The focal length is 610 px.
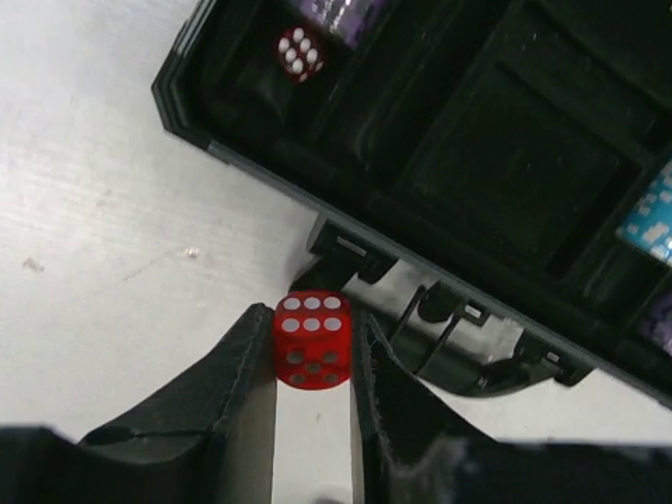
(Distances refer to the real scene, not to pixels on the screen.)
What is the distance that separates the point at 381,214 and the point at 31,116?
15.3 cm

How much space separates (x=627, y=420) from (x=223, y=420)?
361mm

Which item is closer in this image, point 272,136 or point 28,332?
point 272,136

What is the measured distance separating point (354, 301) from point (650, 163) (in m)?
0.154

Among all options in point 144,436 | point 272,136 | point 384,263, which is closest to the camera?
point 144,436

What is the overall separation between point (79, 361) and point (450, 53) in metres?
0.227

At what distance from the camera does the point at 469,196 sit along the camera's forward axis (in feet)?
0.952

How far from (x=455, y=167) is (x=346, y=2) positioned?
0.099m

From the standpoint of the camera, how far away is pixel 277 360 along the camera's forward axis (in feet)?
0.344

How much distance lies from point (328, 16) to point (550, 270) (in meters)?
0.170

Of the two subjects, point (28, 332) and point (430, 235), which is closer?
point (430, 235)

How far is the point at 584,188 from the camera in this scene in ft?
0.987

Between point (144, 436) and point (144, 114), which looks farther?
point (144, 114)

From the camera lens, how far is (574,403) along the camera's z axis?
0.360m

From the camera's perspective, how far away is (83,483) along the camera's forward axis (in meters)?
0.032

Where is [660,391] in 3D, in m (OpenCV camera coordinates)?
(0.164, 0.070, 0.303)

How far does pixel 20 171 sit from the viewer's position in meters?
0.261

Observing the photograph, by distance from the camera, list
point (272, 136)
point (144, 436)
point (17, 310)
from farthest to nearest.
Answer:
point (17, 310), point (272, 136), point (144, 436)

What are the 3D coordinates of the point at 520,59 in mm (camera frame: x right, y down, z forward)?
(79, -82, 258)

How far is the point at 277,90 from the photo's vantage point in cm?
24.5

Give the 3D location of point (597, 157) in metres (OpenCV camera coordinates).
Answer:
(0.128, -0.046, 0.296)

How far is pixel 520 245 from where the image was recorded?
0.998ft

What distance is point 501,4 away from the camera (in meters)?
0.250
